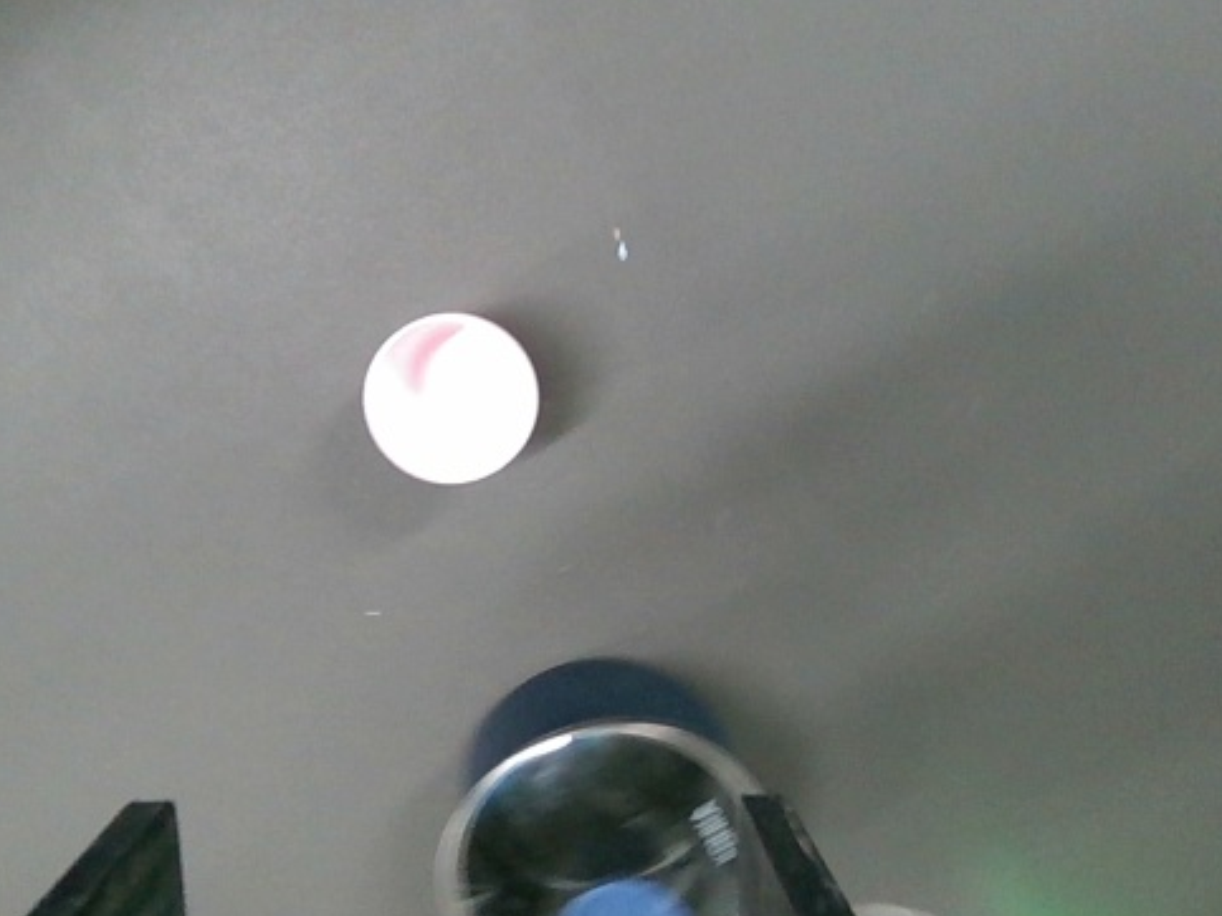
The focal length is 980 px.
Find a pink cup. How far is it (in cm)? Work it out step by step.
Location: (451, 398)
Edge pixels: (363, 398), (540, 398)
Size in the image = 540 - 363 = 177 px
True size: about 8.3 cm
Depth = focal length * true size / size in the image = 980 * 8.3 / 177 = 46.0 cm
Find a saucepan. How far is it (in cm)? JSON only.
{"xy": [598, 851], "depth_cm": 52.7}
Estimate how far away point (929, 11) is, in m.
0.473
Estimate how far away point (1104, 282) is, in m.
0.511
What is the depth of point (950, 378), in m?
0.523
